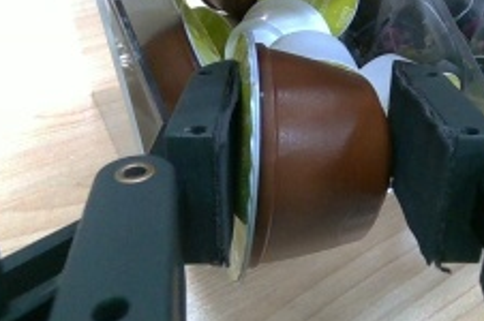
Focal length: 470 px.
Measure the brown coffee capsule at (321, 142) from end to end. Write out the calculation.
True span ≈ 4.1 cm
Edge pixels: (319, 251), (324, 63)
Apparent span = √((324 − 319)² + (251 − 63)²) = 188 px
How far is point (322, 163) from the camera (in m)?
0.091
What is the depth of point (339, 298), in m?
0.209
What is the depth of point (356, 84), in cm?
10.3
